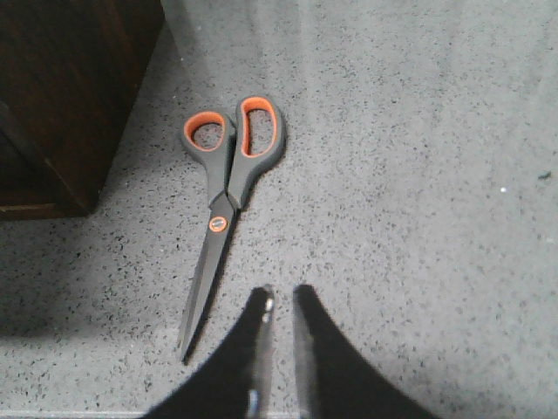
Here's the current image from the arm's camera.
Operator: Are the camera and the scissors at (222, 205) more than 200 millimetres apart? Return a boolean.
Robot: True
Operator: Are the camera and the speckled worktop at (419, 192) more than 120 millimetres apart? Return a boolean.
Robot: True
Operator: Are the camera and the spot at pixel (411, 353) more than 320 millimetres apart? Return a boolean.
Robot: False
Operator: Are the camera and the spot at pixel (349, 114) more than 400 millimetres apart? Return a boolean.
Robot: False
Operator: Are the camera and the spot at pixel (490, 257) more than 300 millimetres apart? Return a boolean.
Robot: False
Operator: Are the camera and the spot at pixel (398, 339) more than 500 millimetres apart? Return a boolean.
Robot: False
Operator: Find the distance between the scissors at (222, 205) and the speckled worktop at (419, 192). No need to be exact. Don't use digits.
Robot: One hundred twenty-five millimetres
Operator: How far is the spot at pixel (32, 104) from me, looking through this camera? No need to be exact. Don't use digits.
Robot: Two hundred thirty-four millimetres
